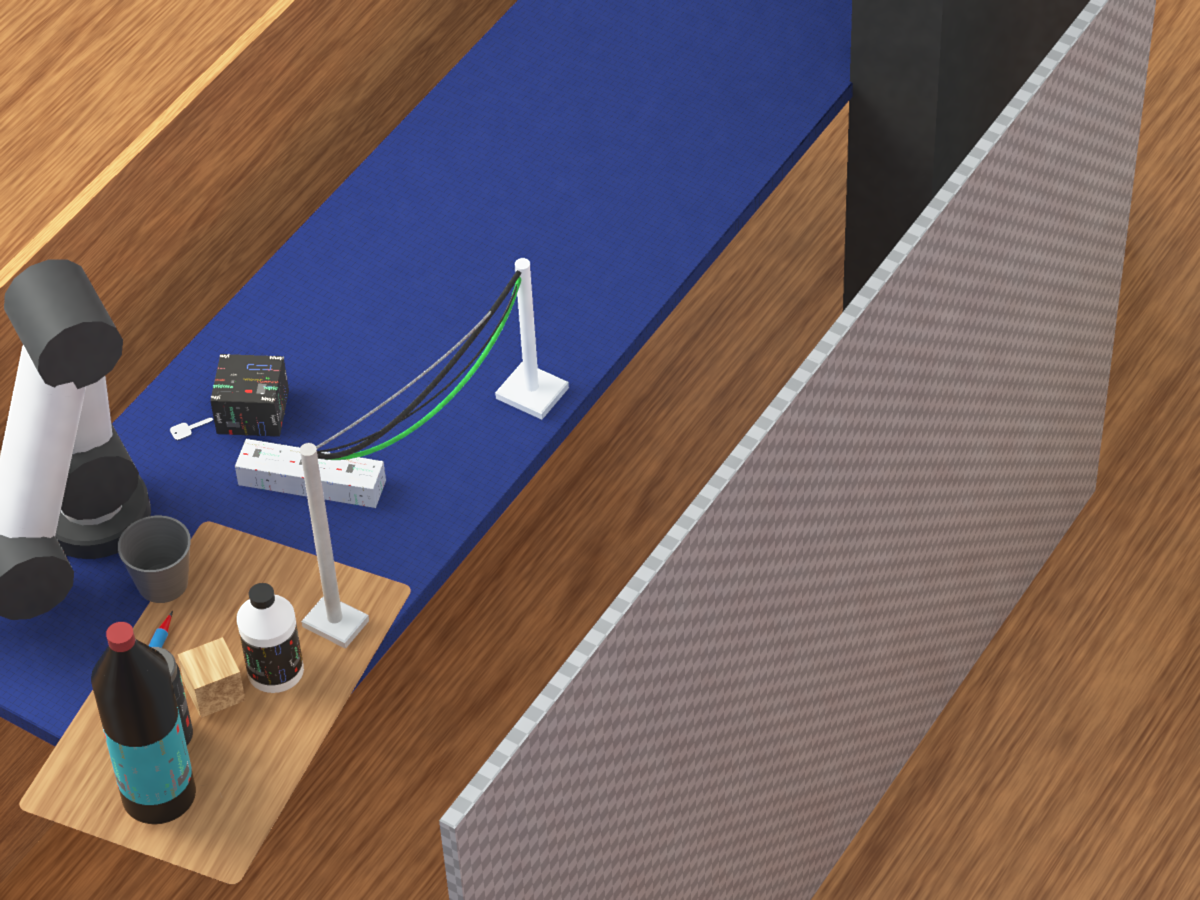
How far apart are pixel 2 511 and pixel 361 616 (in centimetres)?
45.2

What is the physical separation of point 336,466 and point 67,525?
0.344 meters

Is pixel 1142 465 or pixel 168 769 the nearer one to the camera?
pixel 168 769

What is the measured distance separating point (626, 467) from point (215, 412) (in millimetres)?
1262

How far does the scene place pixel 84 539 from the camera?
4.038 meters

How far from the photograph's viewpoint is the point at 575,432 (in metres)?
5.351

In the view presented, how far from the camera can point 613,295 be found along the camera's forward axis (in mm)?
4327

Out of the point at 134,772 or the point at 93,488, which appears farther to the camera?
the point at 93,488

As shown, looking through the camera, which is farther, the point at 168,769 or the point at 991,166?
the point at 991,166

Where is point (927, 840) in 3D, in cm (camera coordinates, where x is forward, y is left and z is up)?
(480.2, -48.5, -57.9)

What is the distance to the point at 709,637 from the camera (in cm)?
389.6

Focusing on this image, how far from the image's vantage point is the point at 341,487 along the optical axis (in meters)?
4.084

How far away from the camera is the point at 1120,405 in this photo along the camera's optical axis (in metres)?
5.347

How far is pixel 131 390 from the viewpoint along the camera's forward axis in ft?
14.996

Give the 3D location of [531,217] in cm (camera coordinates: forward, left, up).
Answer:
(442.9, 9.4, 31.8)

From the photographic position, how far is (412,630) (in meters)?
5.093

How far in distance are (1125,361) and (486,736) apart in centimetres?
128.6
